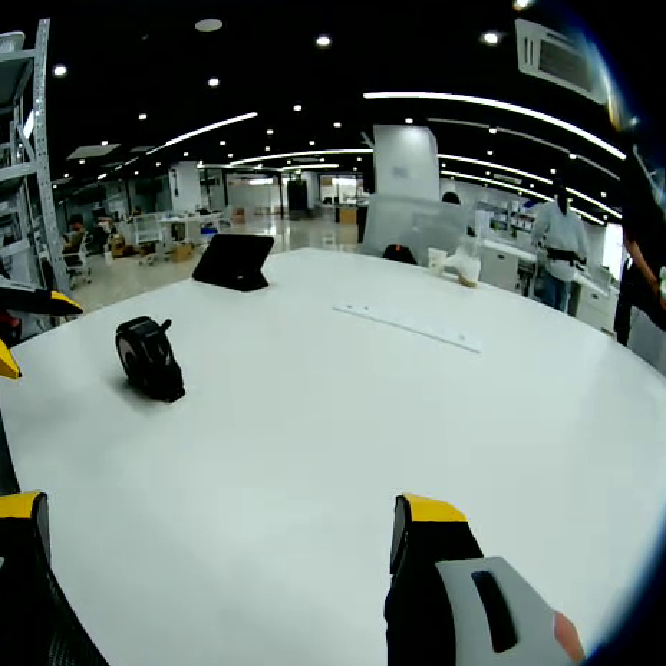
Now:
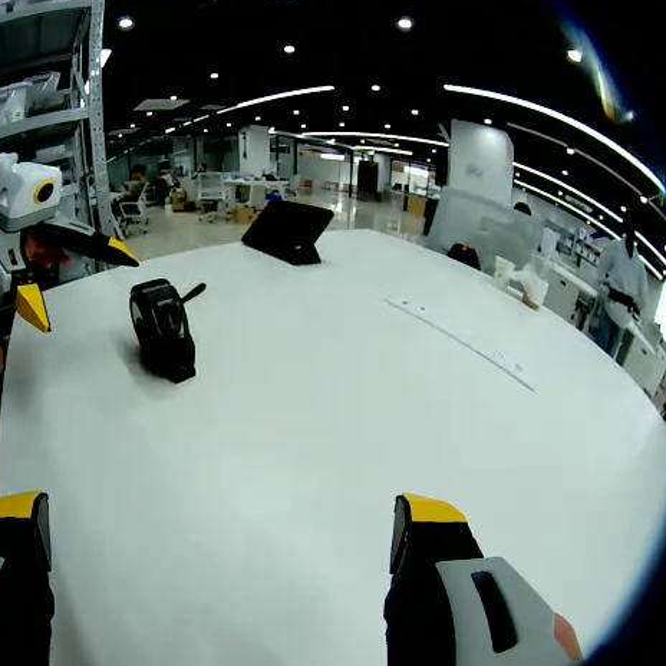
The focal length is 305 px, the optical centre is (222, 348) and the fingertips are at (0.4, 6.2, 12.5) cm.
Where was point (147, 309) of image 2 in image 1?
[136, 342]
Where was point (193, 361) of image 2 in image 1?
[181, 382]
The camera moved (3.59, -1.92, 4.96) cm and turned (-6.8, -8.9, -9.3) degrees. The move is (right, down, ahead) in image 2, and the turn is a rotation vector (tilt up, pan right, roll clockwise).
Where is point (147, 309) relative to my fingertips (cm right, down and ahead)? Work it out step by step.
In image 1: (136, 342)
Lens distortion: small
Corrected for the turn = (136, 342) rotated by (6.8, 8.9, 9.3) degrees = (189, 297)
Shift in x = 189 − 147 = 42 px
Pixels from centre = 189 − 222 = -33 px
Depth = (focal length × move right − pixels from centre × move ahead) / shift = (305 × 3.59 − (-33) × 4.96) / 42 = (1094.95 − (-163.68)) / 42 = 1258.63 / 42 = 30.0 cm
Right of the camera ≈ -7.7 cm
Down from the camera ≈ -3.9 cm
From the fingertips = (right, down, depth) − fingertips = (-7.7, -3.9, 30.0) − (0.4, 6.2, 12.5) = (-8.1, -10.1, 17.5) cm
Between the fingers? no
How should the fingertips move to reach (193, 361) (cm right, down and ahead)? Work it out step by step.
In image 1: (181, 382)
Lens distortion: small
Corrected for the turn = (181, 382) rotated by (6.8, 8.9, 9.3) degrees = (227, 342)
Shift in x = 227 − 193 = 34 px
Pixels from centre = 227 − 222 = 5 px
Depth = (focal length × move right − pixels from centre × move ahead) / shift = (305 × 3.59 − 5 × 4.96) / 34 = (1094.95 − 24.8) / 34 = 1070.15 / 34 = 31.5 cm
Right of the camera = (x − centre x) × depth / focal length = (193 − 222) × 31.5 / 305 = -3.0 cm
Down from the camera = (y − centre y) × depth / focal length = (361 − 348) × 31.5 / 305 = 1.3 cm
From the fingertips = (right, down, depth) − fingertips = (-3.0, 1.3, 31.5) − (0.4, 6.2, 12.5) = (-3.4, -4.9, 19.0) cm
Between the fingers? no
